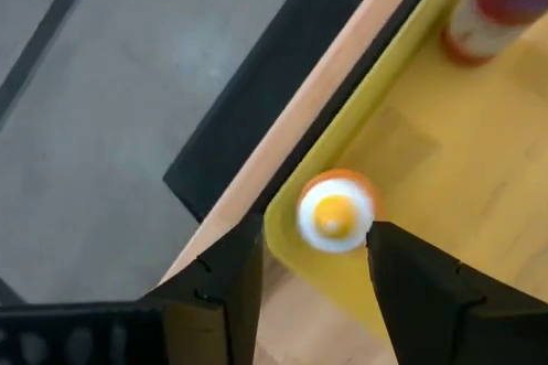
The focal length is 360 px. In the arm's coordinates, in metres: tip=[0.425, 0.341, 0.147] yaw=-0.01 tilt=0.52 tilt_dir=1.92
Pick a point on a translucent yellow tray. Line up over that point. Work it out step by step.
Translucent yellow tray: at (491, 146)
Spot straight below the gripper: (325, 230)
Error right in the image ≈ 0.089 m
Error up in the image ≈ 0.046 m
Image right, in the arm's axes = (cos(yaw), sin(yaw)) = (cos(-0.01), sin(-0.01)) = (1.000, -0.010)
Image up, in the arm's axes = (-sin(yaw), cos(yaw)) = (0.010, 1.000)
Move = error right × image right + error up × image up = 0.089 × (1.000, -0.010) + 0.046 × (0.010, 1.000) = (0.089, 0.045) m
Target = tip + move = (0.425, 0.341) + (0.089, 0.045) = (0.514, 0.386) m
Distance to move = √(0.089² + 0.045²) = 0.100 m
Lined up before the move (within 0.02 m)? 0.100 ≥ 0.02, so no
